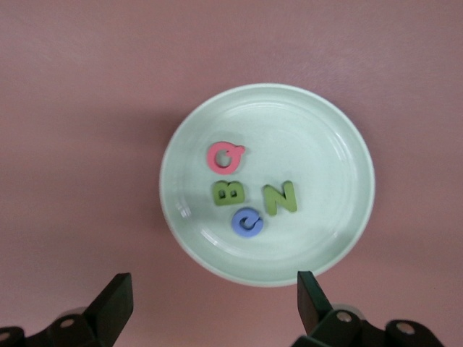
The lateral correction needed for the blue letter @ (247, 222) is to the right.
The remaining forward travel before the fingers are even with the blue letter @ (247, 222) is 0.12m.
